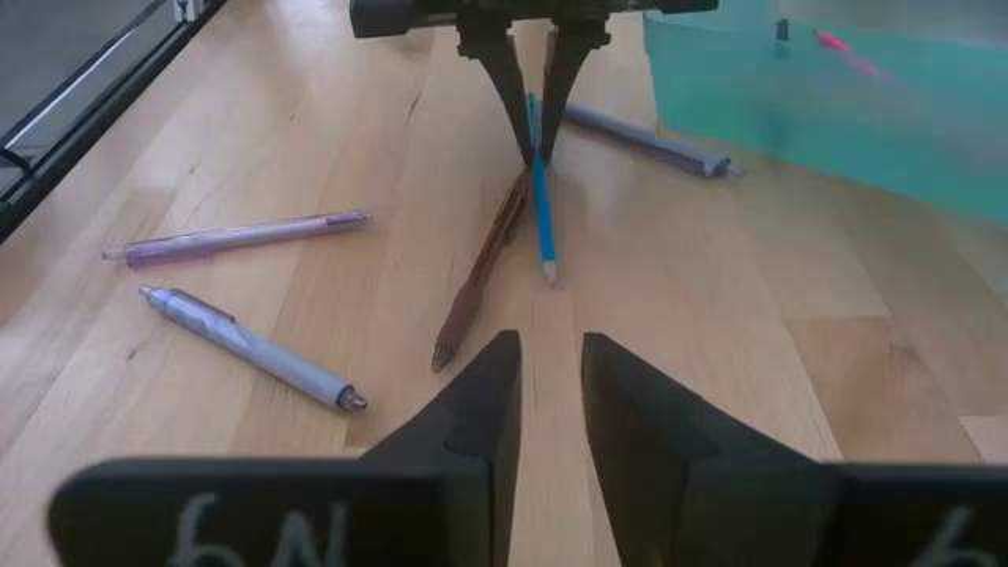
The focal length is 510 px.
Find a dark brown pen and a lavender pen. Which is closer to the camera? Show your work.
Dark brown pen: pixel (466, 301), depth ≈ 24.2 cm
Lavender pen: pixel (200, 243), depth ≈ 27.8 cm
Compare the depths: 24.2 < 27.8
Answer: dark brown pen
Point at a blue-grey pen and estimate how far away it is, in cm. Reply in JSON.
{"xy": [183, 307], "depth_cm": 24.3}
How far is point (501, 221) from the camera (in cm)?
27.9
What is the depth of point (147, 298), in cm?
25.3
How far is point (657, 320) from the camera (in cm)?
23.3
